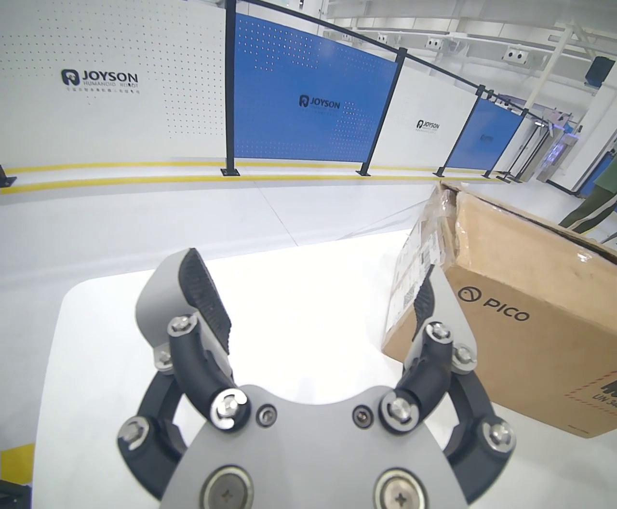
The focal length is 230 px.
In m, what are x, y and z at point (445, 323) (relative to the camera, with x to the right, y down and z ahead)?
(0.052, 0.027, 0.088)

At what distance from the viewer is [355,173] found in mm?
2449

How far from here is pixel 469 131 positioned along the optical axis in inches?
108.72

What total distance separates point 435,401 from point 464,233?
0.201 m

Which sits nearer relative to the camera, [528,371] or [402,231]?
[528,371]

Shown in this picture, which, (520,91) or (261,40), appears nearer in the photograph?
(261,40)

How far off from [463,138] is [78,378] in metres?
3.704

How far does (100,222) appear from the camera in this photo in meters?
1.231

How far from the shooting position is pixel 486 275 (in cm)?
18.4

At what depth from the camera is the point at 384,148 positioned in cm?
245.0

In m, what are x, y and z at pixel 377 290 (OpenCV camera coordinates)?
(0.108, 0.061, 0.383)

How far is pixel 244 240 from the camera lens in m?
1.329

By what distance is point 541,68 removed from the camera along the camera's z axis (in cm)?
365.9

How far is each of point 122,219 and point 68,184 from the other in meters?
0.554

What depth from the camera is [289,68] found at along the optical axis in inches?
62.61

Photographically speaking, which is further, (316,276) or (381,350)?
(316,276)

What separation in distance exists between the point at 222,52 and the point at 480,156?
3399 mm
